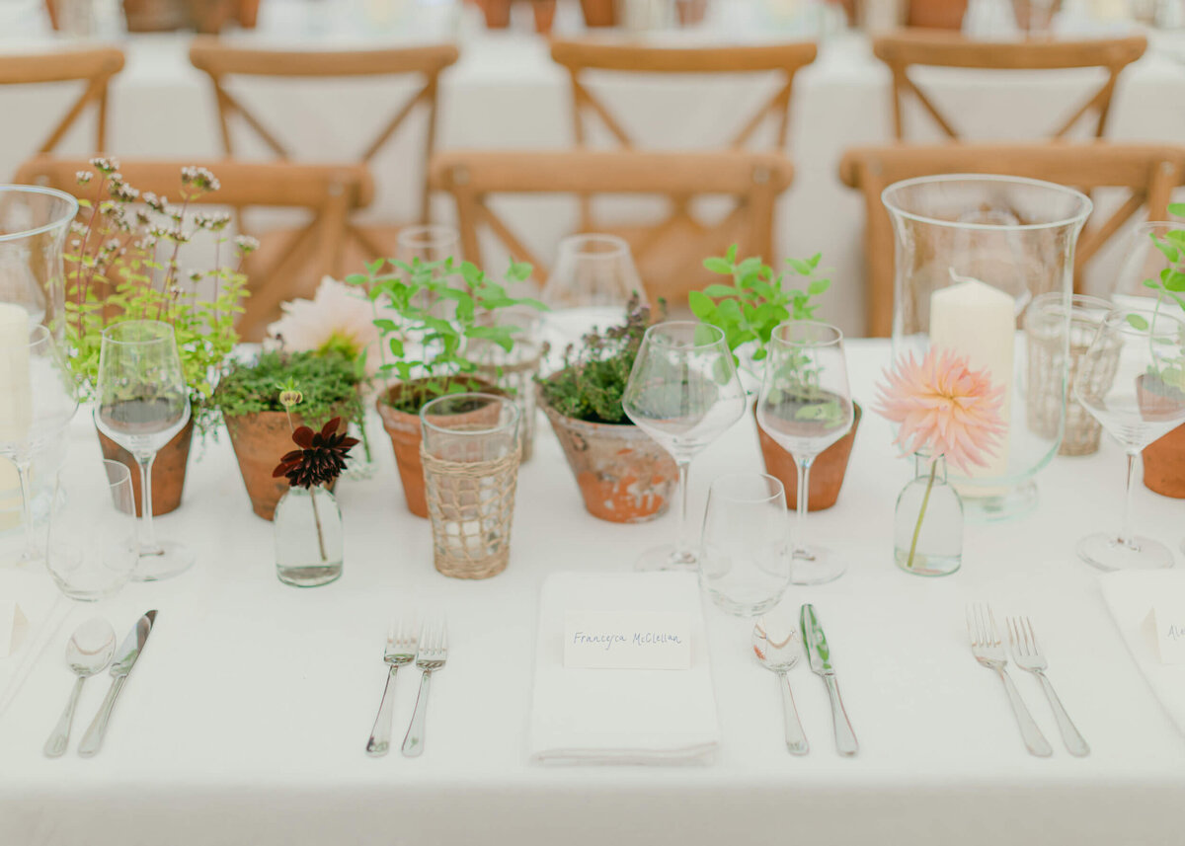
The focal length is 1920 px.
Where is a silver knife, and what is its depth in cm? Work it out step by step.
Location: (829, 678)
Endpoints: (804, 605), (851, 753)
Span in pixels = sqrt((851 - 804)**2 + (753 - 605)**2) = 155 px
Physical span ~ 11.9 cm
Distance from the camera = focal length * physical span / span in pixels = 1920 * 11.9 / 155 = 147.4 cm
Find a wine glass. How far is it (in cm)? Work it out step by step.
Location: (144, 420)
Endpoints: (132, 320), (159, 578)
Span in pixels = sqrt((159 - 132)**2 + (578 - 320)**2) = 259 px
Physical span ~ 21.1 cm
Distance from the camera = focal length * physical span / span in pixels = 1920 * 21.1 / 259 = 156.4 cm
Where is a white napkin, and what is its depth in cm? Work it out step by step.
Location: (620, 693)
Endpoints: (596, 575), (639, 762)
Span in pixels = sqrt((639 - 596)**2 + (762 - 575)**2) = 192 px
Physical span ~ 14.1 cm
Distance from the camera = focal length * physical span / span in pixels = 1920 * 14.1 / 192 = 141.0 cm
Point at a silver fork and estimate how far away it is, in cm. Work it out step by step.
Location: (997, 662)
Endpoints: (970, 605), (1043, 757)
Span in pixels = sqrt((1043 - 970)**2 + (757 - 605)**2) = 169 px
Physical span ~ 13.0 cm
Distance from the camera = focal length * physical span / span in pixels = 1920 * 13.0 / 169 = 147.7 cm
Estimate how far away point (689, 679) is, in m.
1.432
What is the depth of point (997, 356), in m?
1.670
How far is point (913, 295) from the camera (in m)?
1.724
